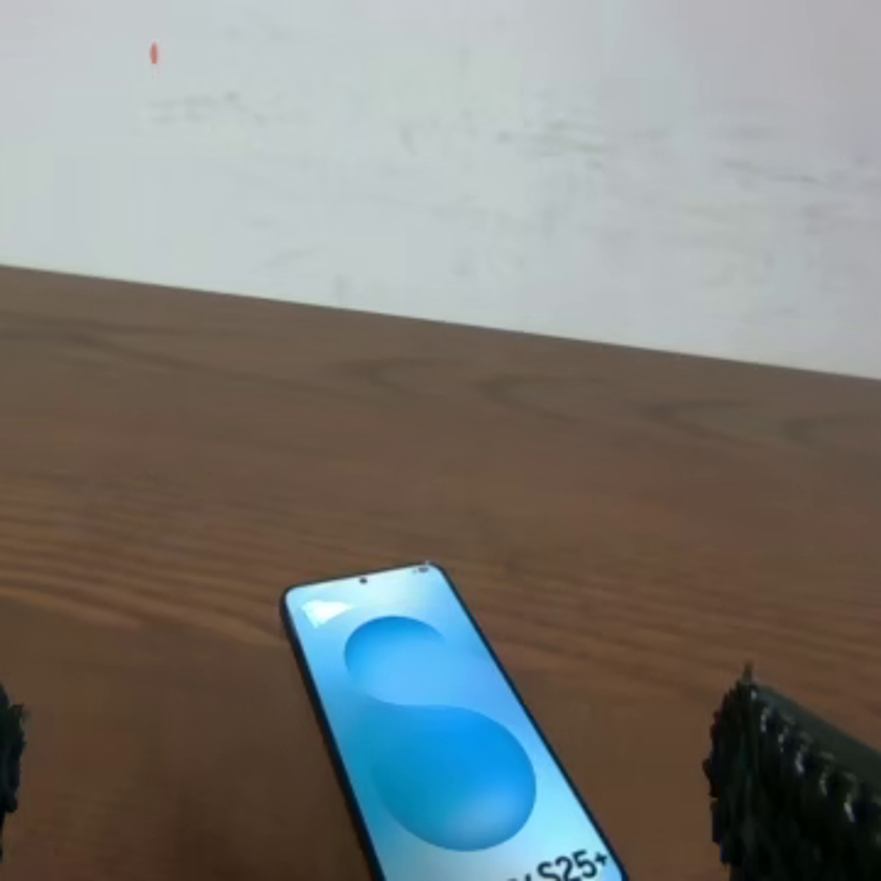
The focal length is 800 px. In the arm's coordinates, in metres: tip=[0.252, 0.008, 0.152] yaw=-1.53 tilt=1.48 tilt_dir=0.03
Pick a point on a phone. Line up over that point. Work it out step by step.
Phone: at (468, 808)
Going straight down, the gripper lands: below the image
Error right in the image ≈ 0.049 m
Error up in the image ≈ 0.094 m
Image right, in the arm's axes = (cos(yaw), sin(yaw)) = (cos(-1.53), sin(-1.53)) = (0.041, -0.999)
Image up, in the arm's axes = (-sin(yaw), cos(yaw)) = (0.999, 0.041)
Move = error right · image right + error up · image up = 0.049 · (0.041, -0.999) + 0.094 · (0.999, 0.041) = (0.096, -0.045) m
New position = tip + move = (0.252, 0.008) + (0.096, -0.045) = (0.348, -0.037) m
Length of the move = √(0.096² + (-0.045)²) = 0.106 m
Lined up before moving (within 0.02 m)? 0.106 ≥ 0.02, so no
